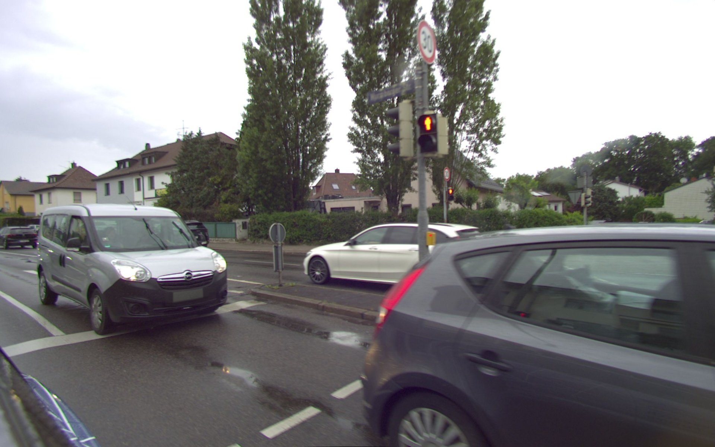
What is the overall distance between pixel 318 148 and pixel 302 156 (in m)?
2.07

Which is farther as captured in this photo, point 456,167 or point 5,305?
point 456,167

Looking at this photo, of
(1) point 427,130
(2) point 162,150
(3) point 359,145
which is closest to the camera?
(1) point 427,130

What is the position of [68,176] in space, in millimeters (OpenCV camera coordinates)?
(-45229, -7165, 59276)

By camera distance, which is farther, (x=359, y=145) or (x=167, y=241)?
(x=359, y=145)

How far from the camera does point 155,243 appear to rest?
6.80m

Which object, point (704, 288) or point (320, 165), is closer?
point (704, 288)

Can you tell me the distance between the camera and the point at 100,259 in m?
5.00

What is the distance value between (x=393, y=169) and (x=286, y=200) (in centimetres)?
752

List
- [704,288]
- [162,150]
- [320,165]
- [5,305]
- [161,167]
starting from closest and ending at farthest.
[704,288], [5,305], [320,165], [161,167], [162,150]

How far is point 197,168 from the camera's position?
88.3ft

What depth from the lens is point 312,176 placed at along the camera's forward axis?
21585mm

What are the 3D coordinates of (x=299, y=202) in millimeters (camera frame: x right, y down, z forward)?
(-3099, -1142, 22134)

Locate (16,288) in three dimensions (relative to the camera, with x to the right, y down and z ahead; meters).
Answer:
(-8.21, 1.57, 9.11)

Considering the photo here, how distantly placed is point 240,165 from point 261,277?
13.2 m

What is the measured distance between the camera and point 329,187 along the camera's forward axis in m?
53.9

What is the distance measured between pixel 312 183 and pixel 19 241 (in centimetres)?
1918

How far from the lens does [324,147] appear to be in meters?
21.1

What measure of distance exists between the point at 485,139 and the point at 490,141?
1.80 m

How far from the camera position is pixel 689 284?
2385 millimetres

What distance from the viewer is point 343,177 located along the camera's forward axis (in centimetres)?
5700

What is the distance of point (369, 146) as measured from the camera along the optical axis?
1831 centimetres

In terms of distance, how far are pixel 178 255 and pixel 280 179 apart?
1613cm
